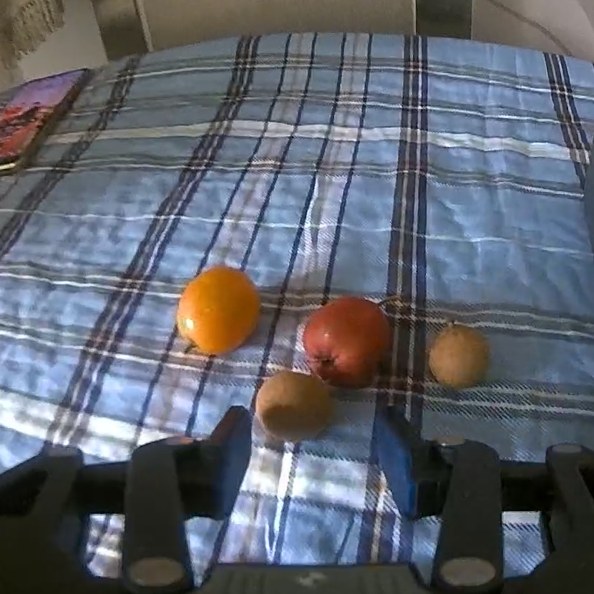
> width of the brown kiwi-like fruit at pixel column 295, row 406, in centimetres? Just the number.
2.5
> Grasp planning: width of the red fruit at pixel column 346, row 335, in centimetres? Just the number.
3.0
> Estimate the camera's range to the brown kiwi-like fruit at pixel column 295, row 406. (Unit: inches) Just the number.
6.7
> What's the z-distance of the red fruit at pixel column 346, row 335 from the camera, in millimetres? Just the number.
181
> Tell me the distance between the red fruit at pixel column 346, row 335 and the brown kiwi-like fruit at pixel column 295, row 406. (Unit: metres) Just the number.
0.030
